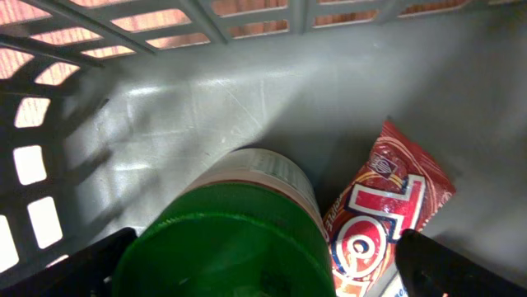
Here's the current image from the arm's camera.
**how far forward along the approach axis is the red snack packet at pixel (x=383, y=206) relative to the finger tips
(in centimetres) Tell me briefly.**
Around 3.0 centimeters forward.

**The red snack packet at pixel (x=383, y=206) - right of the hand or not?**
Yes.

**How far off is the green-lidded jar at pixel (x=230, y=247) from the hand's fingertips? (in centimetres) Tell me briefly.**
That's about 2.8 centimeters.

